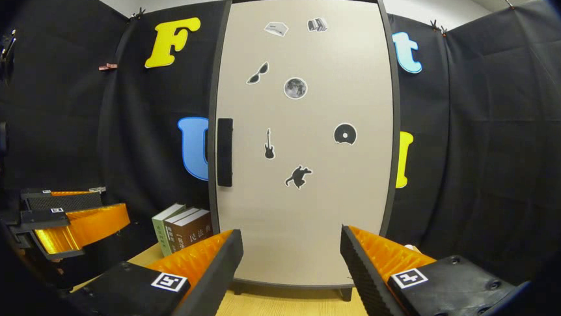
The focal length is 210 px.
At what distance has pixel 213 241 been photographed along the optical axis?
0.129 metres

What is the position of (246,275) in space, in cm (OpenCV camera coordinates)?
(-9.2, 36.0, 47.4)

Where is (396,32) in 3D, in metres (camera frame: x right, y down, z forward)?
(0.611, -0.726, 0.788)

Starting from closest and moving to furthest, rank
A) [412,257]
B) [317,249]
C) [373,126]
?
[412,257]
[373,126]
[317,249]

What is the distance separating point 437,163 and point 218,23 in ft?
4.494

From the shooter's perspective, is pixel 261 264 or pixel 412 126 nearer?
pixel 261 264

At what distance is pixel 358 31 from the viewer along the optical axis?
0.345 metres

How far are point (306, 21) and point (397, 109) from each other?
0.950 ft

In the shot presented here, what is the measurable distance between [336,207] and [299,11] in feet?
1.612

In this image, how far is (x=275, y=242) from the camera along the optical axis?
17.35 inches

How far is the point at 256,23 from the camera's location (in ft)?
1.236

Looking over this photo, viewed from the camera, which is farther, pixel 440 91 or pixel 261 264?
pixel 440 91

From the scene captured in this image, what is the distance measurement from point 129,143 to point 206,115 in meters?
0.463

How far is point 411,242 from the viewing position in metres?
0.951

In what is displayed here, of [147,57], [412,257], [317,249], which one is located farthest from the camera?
[147,57]

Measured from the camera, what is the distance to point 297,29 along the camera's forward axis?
14.44 inches

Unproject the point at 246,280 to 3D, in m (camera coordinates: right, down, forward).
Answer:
(-0.093, 0.385, 0.480)

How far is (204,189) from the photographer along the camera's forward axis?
91.1 centimetres

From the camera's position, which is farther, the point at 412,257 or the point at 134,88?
the point at 134,88

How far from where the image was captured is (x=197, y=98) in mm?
836

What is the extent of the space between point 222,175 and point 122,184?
888 millimetres

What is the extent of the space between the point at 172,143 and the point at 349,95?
31.68 inches

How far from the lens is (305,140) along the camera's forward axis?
15.67 inches
